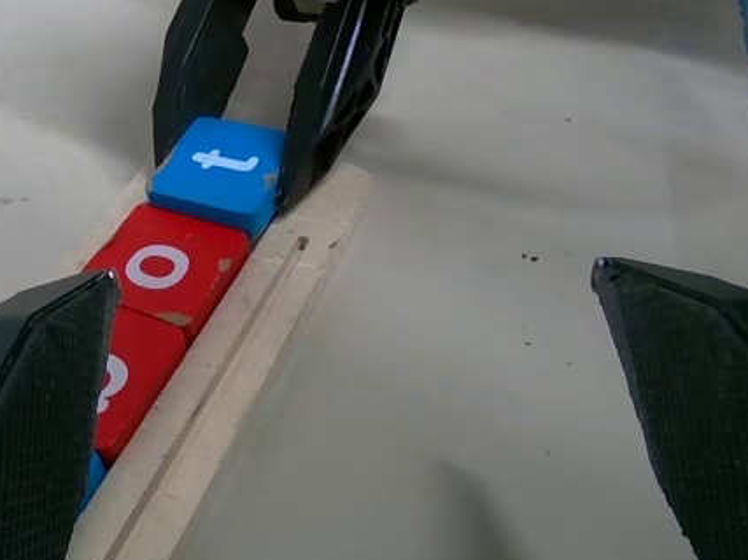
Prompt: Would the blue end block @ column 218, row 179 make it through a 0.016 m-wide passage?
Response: No

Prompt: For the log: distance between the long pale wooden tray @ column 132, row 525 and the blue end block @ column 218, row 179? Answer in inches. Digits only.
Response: 3.3

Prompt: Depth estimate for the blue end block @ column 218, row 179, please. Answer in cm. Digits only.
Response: 17.4

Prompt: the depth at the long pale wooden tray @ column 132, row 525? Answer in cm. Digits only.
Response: 12.7

